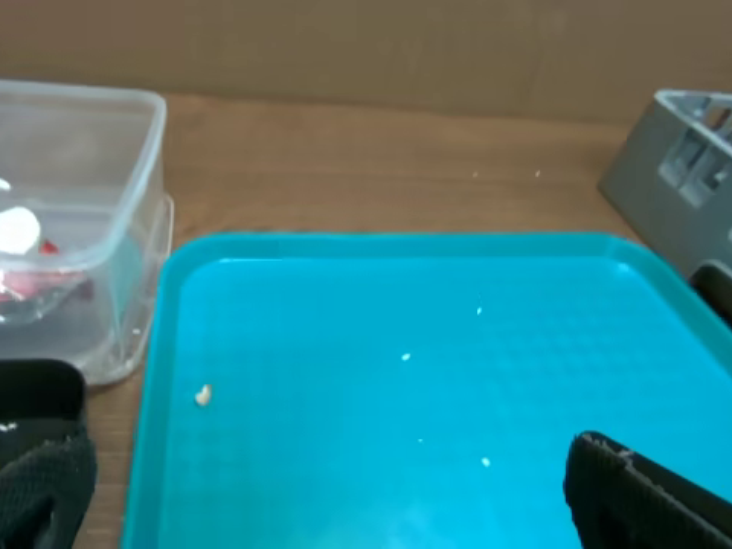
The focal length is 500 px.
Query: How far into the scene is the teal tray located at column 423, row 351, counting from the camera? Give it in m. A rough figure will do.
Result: I'd estimate 0.34 m.
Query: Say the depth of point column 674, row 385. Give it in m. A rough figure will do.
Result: 0.36 m, roughly.
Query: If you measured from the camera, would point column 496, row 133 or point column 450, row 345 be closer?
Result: It's point column 450, row 345.
